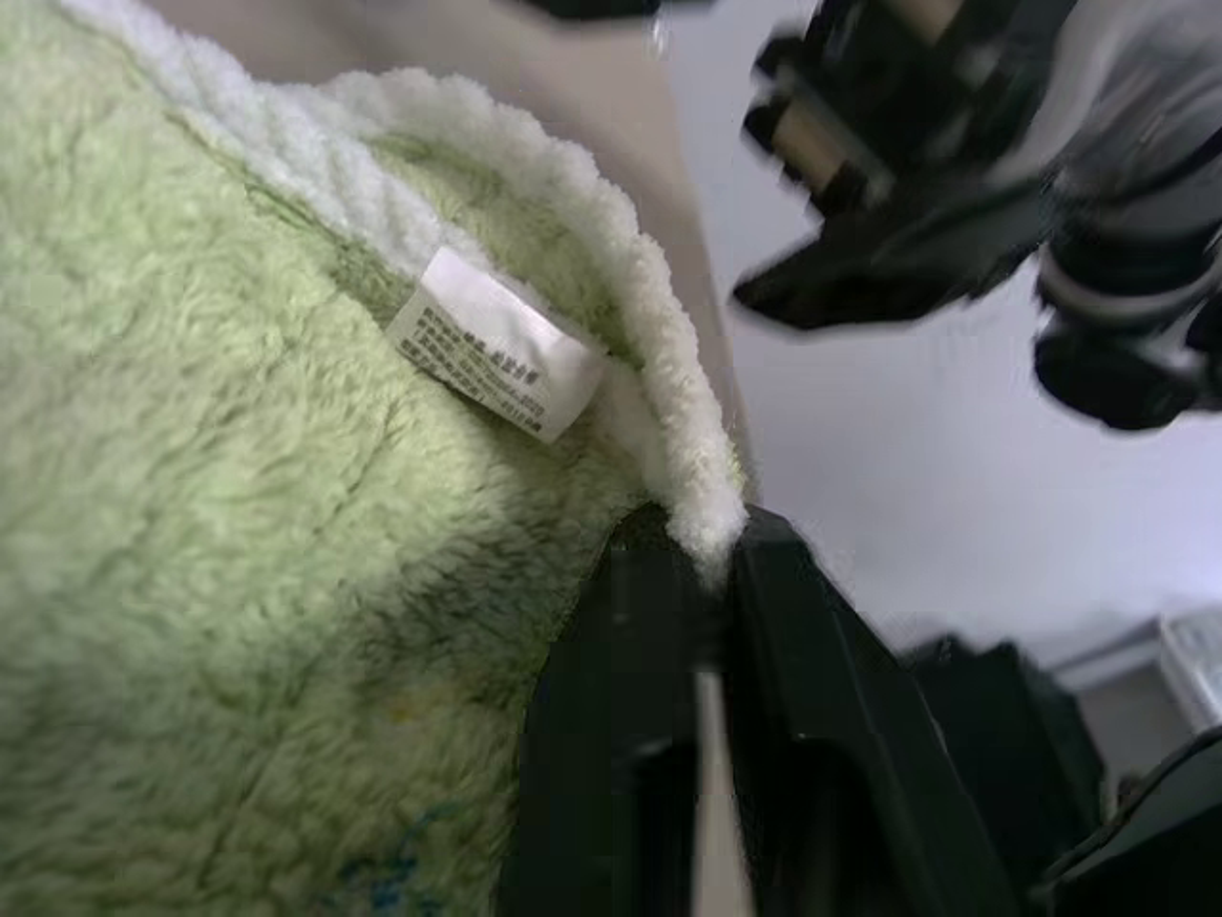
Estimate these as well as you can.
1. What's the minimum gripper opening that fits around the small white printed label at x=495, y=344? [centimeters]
1.4 centimeters
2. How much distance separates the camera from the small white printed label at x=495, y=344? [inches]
3.6 inches
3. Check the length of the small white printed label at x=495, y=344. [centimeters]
2.5 centimeters
